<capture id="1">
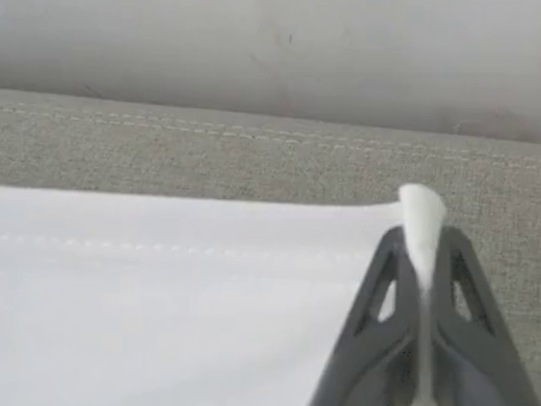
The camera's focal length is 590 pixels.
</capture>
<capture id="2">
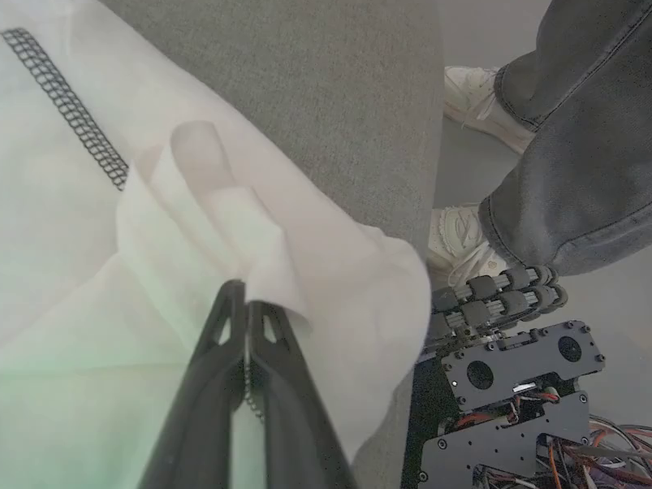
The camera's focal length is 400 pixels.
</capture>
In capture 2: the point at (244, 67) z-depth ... 181 mm.
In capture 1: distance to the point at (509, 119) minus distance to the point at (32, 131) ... 47 mm.
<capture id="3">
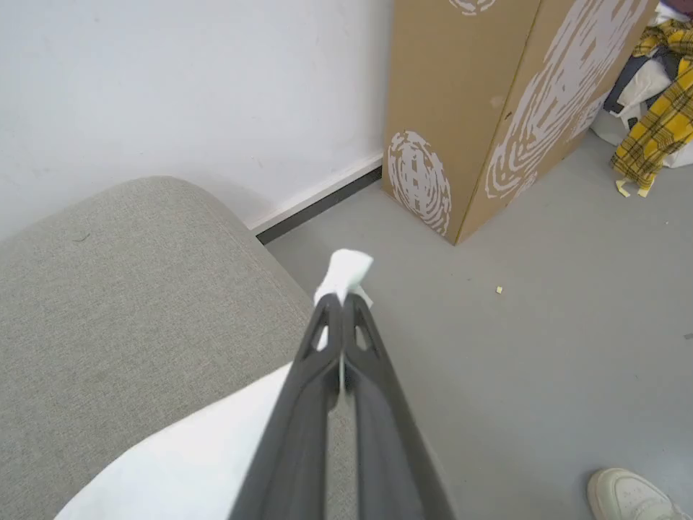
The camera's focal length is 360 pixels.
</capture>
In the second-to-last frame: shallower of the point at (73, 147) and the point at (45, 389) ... The point at (45, 389).
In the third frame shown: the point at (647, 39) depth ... 738 mm.
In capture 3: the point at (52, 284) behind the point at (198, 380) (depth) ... 57 mm.
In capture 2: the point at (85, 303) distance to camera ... 105 mm.
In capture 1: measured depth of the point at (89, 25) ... 357 mm.
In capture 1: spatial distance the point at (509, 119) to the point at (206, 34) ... 171 mm.
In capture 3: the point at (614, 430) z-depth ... 567 mm.
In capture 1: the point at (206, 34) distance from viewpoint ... 327 mm.
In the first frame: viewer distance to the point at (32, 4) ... 352 mm.
